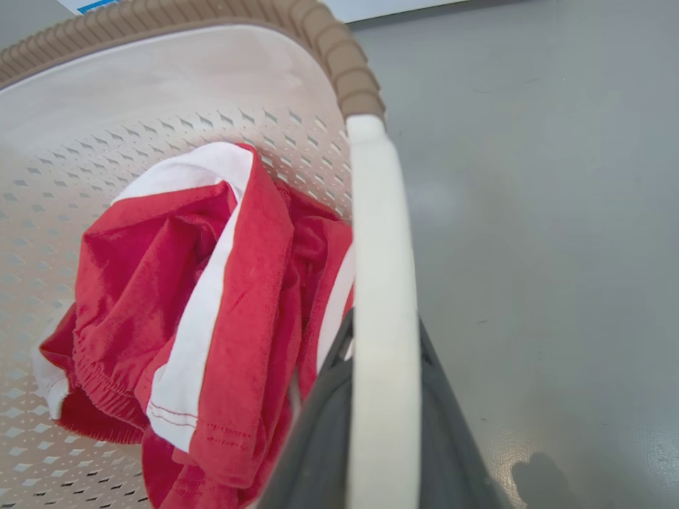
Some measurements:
> What depth would a depth sensor at the camera report for pixel (x=228, y=392)? Tell me briefly.
From the lens, pixel (x=228, y=392) is about 13.6 cm away.
> Seen from the camera, which is farther off, pixel (x=164, y=254) or pixel (x=80, y=64)? Tell me briefly.
Between pixel (x=164, y=254) and pixel (x=80, y=64), the greater distance from the camera belongs to pixel (x=164, y=254).
> How much is the distance from pixel (x=138, y=364) to pixel (x=427, y=149)? Tell me briefly.
The distance of pixel (x=138, y=364) from pixel (x=427, y=149) is about 26.4 cm.
> Pixel (x=138, y=364) and pixel (x=427, y=149): which of them is farther from the lens? Tell me briefly.
Depth comparison of pixel (x=138, y=364) and pixel (x=427, y=149): the farther is pixel (x=427, y=149).
> distance pixel (x=399, y=119) and pixel (x=80, y=64)
Tell me briefly.
The actual distance between pixel (x=399, y=119) and pixel (x=80, y=64) is close to 25.7 cm.
